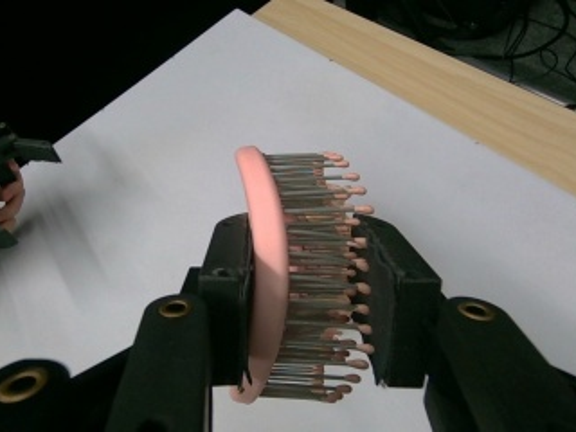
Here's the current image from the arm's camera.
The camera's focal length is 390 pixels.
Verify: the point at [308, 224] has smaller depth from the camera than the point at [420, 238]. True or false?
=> true
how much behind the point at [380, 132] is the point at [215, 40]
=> Roughly 5.6 in farther from the camera.
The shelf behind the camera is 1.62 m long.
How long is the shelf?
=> 1.62 m
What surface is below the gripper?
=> A white tabletop
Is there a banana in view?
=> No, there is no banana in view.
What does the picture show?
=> A black robotic gripper holds a pink hairbrush with metal bristles above a white surface with a wooden edge.
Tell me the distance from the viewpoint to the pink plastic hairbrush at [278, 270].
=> Looks like 3.4 in.
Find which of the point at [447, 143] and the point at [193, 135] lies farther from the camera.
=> That would be the point at [193, 135].
